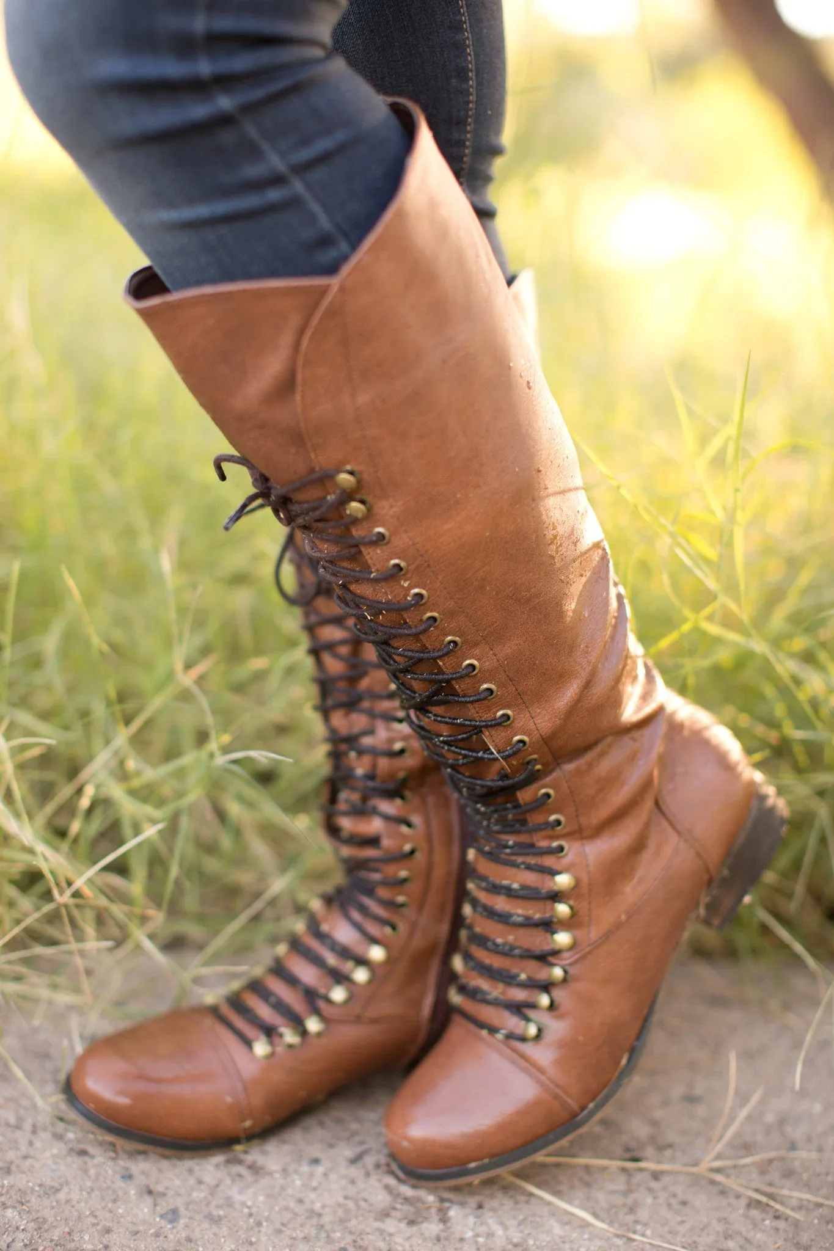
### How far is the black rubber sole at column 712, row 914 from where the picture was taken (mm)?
634 mm

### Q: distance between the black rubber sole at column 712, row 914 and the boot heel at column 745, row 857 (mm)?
30 mm

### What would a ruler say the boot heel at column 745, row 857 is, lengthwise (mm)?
65 mm

